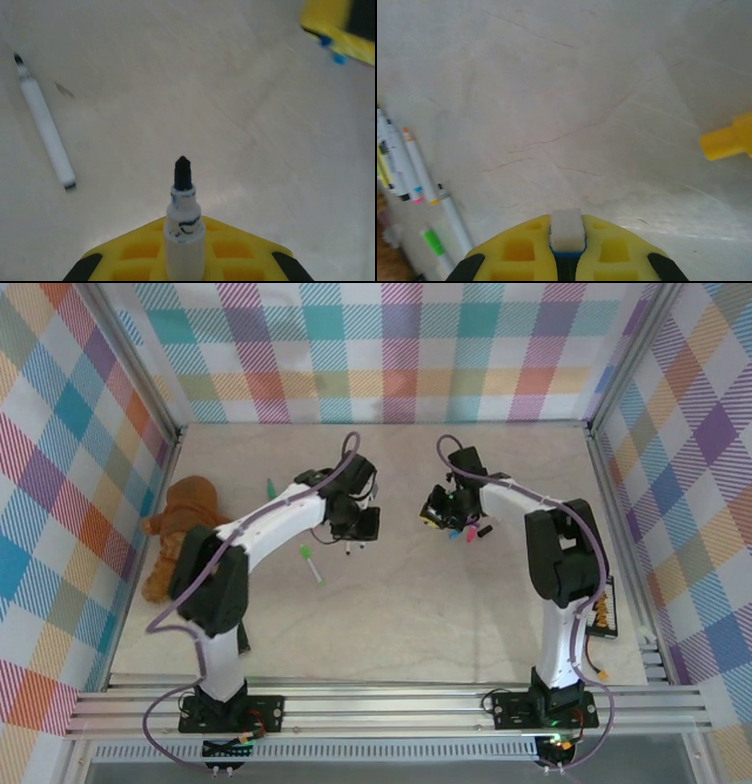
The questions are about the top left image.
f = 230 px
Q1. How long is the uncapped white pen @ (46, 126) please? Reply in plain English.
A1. Probably 9.0 cm.

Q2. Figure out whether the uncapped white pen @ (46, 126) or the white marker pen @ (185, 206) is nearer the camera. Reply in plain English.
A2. I'd say the white marker pen.

